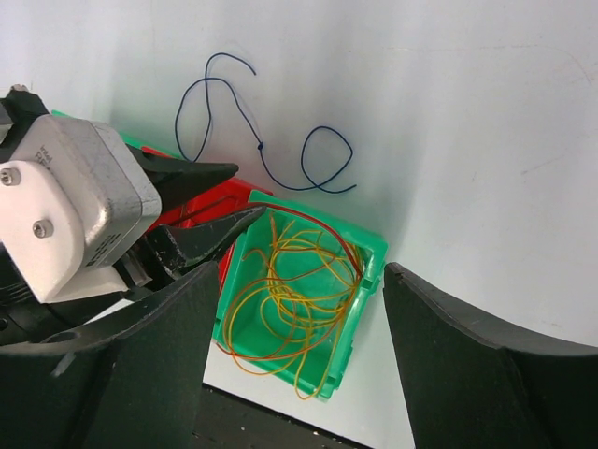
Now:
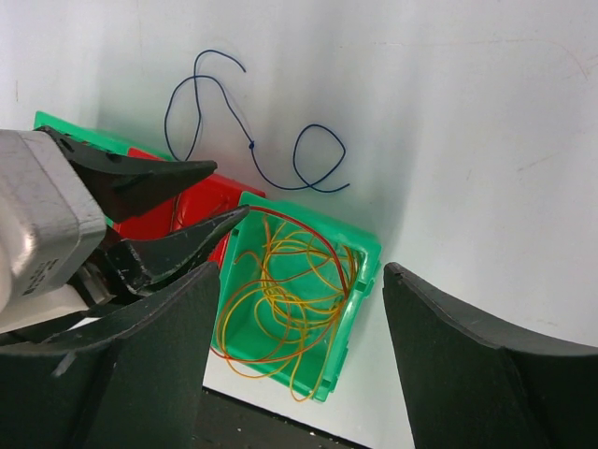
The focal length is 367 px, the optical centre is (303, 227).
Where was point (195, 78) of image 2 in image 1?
[206, 80]
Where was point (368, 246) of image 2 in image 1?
[374, 245]
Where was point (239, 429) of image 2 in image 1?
[243, 428]
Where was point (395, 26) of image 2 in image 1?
[403, 31]
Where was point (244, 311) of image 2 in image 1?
[250, 308]
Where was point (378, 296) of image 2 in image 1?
[381, 295]
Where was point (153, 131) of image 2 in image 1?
[165, 132]
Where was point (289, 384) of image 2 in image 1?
[293, 383]
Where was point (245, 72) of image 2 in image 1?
[255, 75]
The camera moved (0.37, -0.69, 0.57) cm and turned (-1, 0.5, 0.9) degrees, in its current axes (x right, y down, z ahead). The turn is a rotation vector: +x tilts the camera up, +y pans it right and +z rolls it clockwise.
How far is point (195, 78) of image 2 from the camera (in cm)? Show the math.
Same point in image 1: (206, 80)
Lens distortion: small
Corrected for the turn = (206, 80) rotated by (1, -0.5, -0.9) degrees = (199, 74)
Disparity in x = 199 − 195 = 4 px, too small to triangulate
Depth by eye ≈ 38.9 cm
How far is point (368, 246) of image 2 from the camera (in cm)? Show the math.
Same point in image 1: (374, 245)
Lens distortion: small
Corrected for the turn = (374, 245) rotated by (1, -0.5, -0.9) degrees = (371, 237)
Disparity in y = 237 − 246 = -9 px, too small to triangulate
Depth by eye ≈ 27.2 cm
